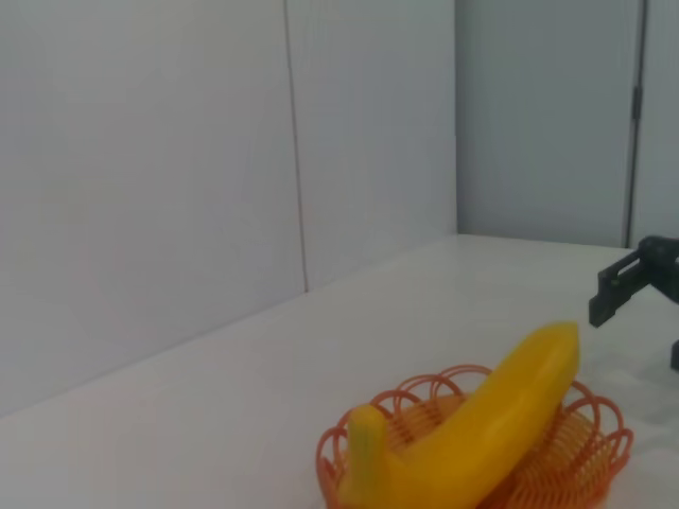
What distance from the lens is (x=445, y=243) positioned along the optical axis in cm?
100.6

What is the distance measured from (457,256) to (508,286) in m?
0.177

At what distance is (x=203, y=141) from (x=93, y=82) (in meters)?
0.121

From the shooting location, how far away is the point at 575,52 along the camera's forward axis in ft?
2.979

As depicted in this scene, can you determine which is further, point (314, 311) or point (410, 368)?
point (314, 311)

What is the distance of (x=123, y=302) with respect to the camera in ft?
1.847

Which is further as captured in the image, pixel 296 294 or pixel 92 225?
pixel 296 294

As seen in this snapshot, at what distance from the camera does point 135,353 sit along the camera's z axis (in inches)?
22.81

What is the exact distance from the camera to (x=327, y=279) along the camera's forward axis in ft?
2.623

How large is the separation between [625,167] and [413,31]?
0.349 meters

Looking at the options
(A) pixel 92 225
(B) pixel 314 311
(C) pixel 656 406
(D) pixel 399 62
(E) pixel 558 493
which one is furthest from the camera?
(D) pixel 399 62

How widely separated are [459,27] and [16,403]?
0.816 meters

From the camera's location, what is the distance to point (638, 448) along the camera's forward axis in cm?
40.2

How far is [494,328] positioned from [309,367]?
19.1 cm

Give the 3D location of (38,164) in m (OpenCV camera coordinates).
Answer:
(-0.219, -0.069, 0.487)

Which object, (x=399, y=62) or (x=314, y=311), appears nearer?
(x=314, y=311)

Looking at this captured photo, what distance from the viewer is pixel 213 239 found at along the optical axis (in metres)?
0.638

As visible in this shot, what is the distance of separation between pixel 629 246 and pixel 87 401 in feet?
2.478

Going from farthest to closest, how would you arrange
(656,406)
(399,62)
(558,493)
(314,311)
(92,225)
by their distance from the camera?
(399,62), (314,311), (92,225), (656,406), (558,493)

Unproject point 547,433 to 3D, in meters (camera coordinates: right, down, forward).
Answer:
(0.124, 0.102, 0.376)

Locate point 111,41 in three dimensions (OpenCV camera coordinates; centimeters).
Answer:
(-17.7, -17.3, 52.3)

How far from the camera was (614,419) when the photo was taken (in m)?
0.429

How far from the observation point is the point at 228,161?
64.1 cm
